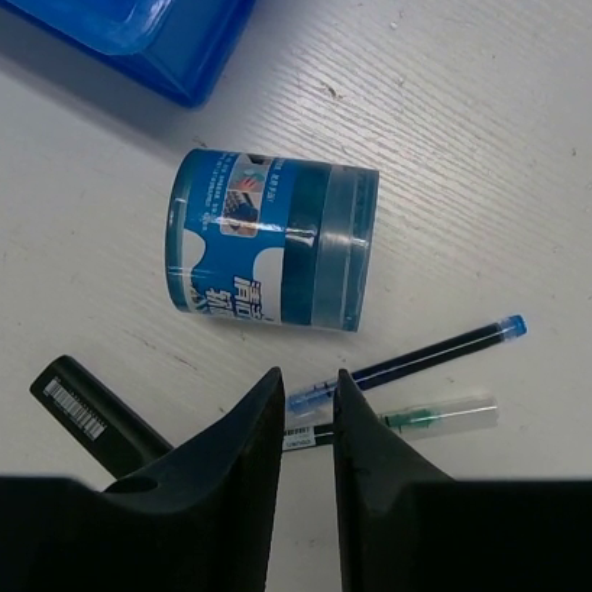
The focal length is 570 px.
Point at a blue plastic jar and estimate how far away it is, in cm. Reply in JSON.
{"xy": [268, 238], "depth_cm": 19.1}
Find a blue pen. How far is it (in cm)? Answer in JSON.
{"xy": [307, 400], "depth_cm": 25.8}
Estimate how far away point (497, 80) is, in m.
0.245
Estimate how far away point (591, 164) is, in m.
0.248
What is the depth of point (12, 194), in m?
0.255
